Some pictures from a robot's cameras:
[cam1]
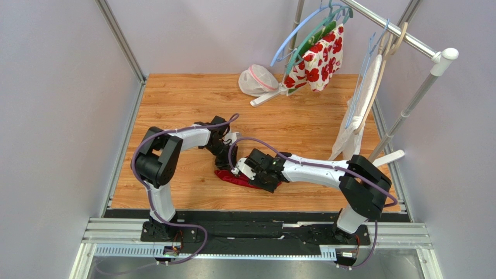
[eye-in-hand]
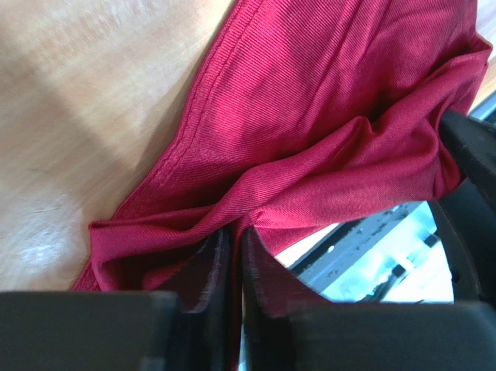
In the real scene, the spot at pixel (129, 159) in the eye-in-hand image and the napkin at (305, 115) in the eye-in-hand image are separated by 0.07 meters, point to point.
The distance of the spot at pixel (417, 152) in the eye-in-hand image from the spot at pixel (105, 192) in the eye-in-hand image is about 0.15 meters.
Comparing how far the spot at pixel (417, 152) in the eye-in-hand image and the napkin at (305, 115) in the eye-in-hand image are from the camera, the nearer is the napkin at (305, 115) in the eye-in-hand image.
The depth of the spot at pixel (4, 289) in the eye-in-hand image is 0.10 meters.
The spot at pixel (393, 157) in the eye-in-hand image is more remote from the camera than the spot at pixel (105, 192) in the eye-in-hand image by 0.07 meters.
